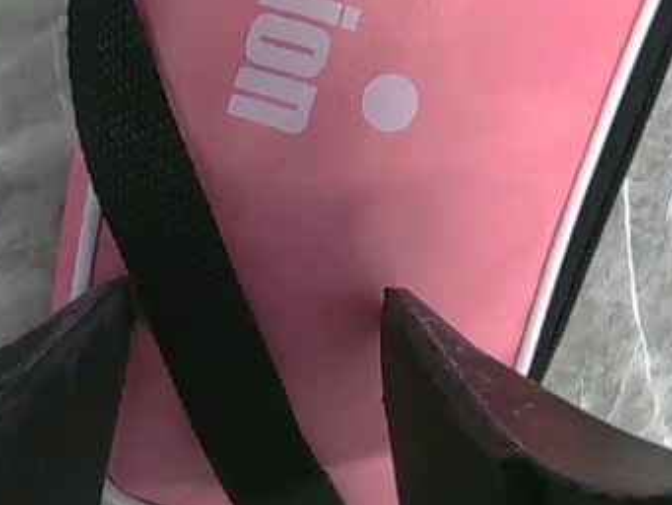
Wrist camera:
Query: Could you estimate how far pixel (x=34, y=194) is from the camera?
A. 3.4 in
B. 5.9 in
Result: B. 5.9 in
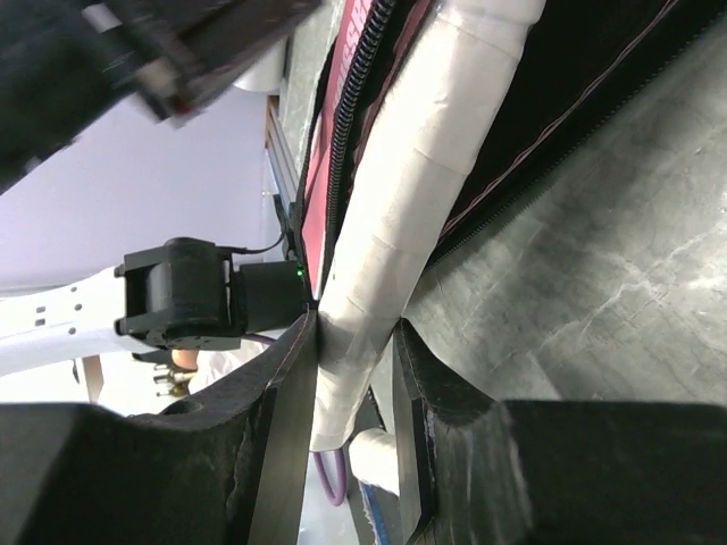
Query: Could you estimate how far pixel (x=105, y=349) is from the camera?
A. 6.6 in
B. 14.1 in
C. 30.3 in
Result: B. 14.1 in
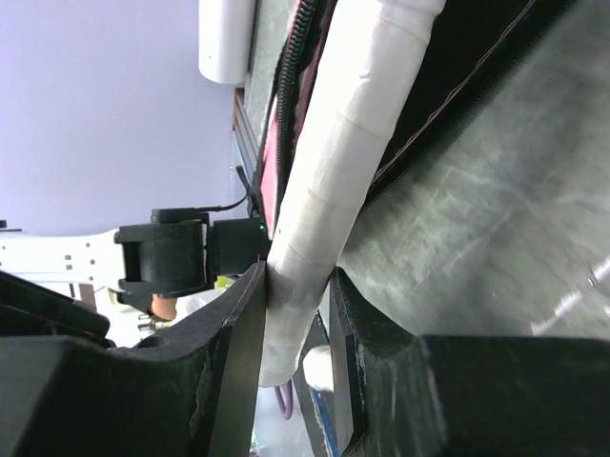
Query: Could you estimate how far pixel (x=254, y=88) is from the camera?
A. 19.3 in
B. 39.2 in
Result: A. 19.3 in
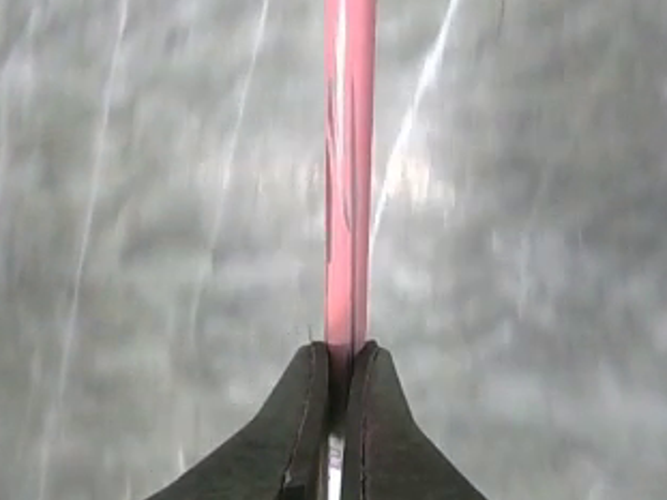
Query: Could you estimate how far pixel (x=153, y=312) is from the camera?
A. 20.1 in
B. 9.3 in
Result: B. 9.3 in
